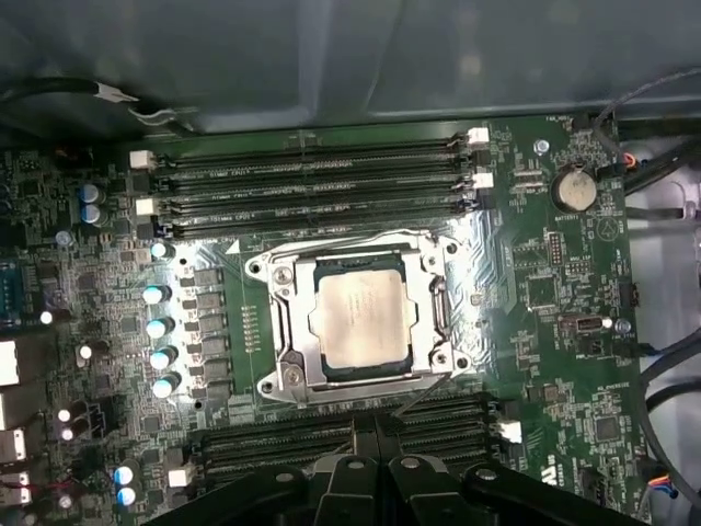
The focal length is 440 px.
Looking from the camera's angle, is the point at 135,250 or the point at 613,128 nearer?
the point at 135,250

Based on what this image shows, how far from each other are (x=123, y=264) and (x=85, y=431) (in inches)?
2.93

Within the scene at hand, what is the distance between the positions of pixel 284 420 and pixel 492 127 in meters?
0.173

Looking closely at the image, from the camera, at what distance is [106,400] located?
0.193 meters

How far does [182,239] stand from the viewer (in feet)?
0.642

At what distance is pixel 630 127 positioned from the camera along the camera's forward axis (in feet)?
0.777

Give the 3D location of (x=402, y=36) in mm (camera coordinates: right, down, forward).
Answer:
(17, -72, 134)

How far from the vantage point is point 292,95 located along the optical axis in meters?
0.176

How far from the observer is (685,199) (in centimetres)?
24.4

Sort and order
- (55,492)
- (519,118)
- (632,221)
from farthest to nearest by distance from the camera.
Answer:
(632,221)
(519,118)
(55,492)

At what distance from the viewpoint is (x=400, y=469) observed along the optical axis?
0.366 feet

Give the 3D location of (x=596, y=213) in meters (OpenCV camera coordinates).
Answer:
(0.127, -0.028, 0.221)

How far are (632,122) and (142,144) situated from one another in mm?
255

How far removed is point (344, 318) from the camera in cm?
19.8

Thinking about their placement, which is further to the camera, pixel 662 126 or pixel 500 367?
pixel 662 126

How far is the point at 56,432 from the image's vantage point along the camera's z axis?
0.191 metres

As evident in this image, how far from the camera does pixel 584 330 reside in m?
0.205

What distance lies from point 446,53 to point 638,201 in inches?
6.37

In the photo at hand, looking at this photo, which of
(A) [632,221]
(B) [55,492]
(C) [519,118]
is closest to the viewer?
(B) [55,492]

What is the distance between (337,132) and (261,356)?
0.111 m

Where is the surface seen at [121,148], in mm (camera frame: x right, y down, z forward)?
(-103, -54, 196)

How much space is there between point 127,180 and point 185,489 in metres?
0.138
